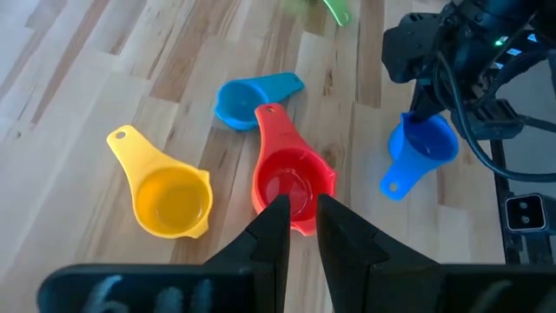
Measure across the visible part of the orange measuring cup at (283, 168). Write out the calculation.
Physical size ≈ 8.3 cm
Endpoints: (255, 167), (335, 171)
Size in the image = √((335 - 255)² + (171 - 167)²) = 80 px
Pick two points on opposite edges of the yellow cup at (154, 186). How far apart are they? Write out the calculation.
Physical size ≈ 6.4 cm
Endpoints: (136, 218), (172, 158)
Size in the image = √((172 - 136)² + (218 - 158)²) = 70 px
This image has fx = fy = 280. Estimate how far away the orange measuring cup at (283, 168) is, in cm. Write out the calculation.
Depth = focal length × physical size / size in the image = 280 × 8.3 / 80 = 29.1 cm
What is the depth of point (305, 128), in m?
0.371
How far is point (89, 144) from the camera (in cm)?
30.8
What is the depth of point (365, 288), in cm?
6.2
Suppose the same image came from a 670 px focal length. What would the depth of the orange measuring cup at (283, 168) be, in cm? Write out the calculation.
Depth = focal length × physical size / size in the image = 670 × 8.3 / 80 = 69.5 cm
